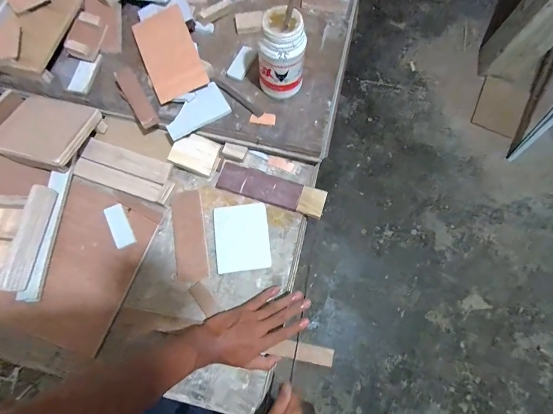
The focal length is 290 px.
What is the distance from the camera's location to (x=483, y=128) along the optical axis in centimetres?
150.4

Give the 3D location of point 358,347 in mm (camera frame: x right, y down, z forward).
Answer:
(342, 586, 1221)

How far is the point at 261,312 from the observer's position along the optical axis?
0.460 meters

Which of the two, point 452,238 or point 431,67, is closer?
point 452,238

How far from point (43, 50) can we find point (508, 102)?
1.995 m

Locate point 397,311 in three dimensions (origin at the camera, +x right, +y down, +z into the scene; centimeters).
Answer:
(52.1, 44.8, 126.2)

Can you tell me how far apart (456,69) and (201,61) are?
5.422 ft

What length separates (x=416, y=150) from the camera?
1470 millimetres

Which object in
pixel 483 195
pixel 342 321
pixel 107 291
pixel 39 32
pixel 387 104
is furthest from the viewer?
pixel 387 104

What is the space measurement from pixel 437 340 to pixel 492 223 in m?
0.607

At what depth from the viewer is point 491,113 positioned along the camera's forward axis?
1.552 metres

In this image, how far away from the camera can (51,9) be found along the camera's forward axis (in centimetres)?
55.8

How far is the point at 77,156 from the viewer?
0.532 m

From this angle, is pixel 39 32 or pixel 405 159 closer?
pixel 39 32

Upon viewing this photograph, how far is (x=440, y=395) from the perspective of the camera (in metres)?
1.157

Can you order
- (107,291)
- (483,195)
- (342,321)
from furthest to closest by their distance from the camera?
1. (483,195)
2. (342,321)
3. (107,291)

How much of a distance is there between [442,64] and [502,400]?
5.369ft

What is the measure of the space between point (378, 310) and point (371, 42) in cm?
142.5

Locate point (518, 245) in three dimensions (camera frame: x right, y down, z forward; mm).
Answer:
(1103, 175, 1339)

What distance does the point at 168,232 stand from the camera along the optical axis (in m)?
0.530

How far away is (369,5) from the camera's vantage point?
1675mm

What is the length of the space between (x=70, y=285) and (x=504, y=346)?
5.057 feet

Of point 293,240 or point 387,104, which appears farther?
point 387,104
